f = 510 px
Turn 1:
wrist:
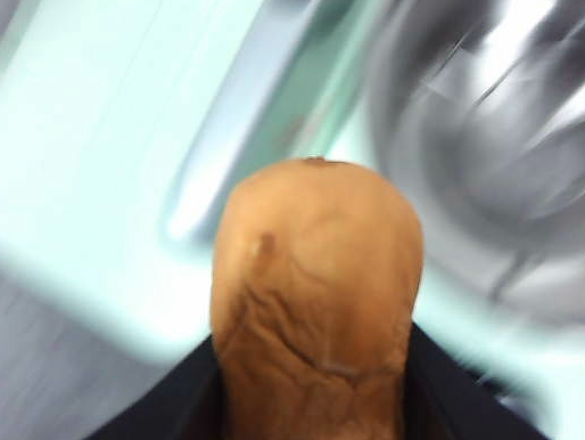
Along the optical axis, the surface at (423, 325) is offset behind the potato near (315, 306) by 175mm.
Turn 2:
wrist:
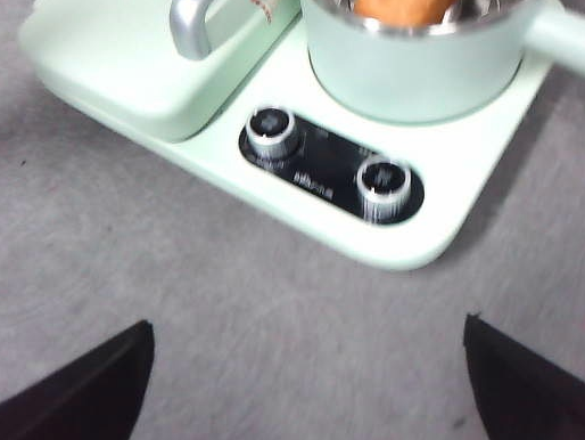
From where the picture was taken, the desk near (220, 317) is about 364mm away.
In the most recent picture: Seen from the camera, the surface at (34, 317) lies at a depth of 383mm.
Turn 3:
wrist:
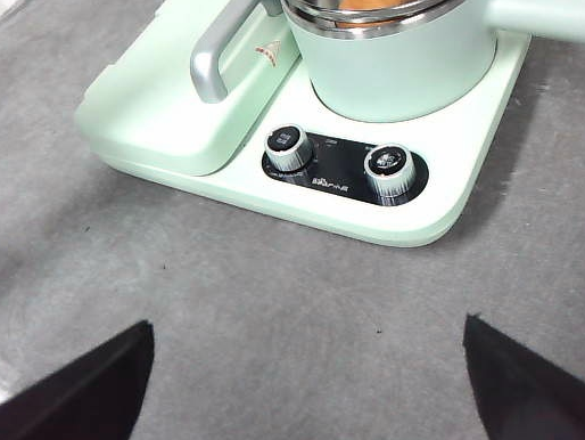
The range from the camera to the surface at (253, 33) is 436mm.
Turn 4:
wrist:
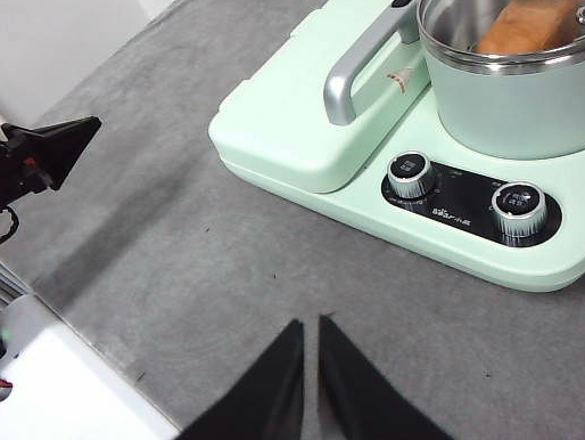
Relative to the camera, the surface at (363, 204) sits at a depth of 411mm.
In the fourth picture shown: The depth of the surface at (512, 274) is 335mm.
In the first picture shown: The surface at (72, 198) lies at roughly 258mm from the camera.
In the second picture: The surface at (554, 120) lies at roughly 396mm from the camera.
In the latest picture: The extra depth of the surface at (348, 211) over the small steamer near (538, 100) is 85mm.
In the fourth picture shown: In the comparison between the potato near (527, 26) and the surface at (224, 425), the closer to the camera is the surface at (224, 425).
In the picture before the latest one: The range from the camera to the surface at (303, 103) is 439mm.
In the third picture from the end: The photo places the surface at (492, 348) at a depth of 103mm.
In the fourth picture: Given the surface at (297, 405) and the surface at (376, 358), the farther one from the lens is the surface at (376, 358).
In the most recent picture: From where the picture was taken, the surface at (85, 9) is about 1420mm away.
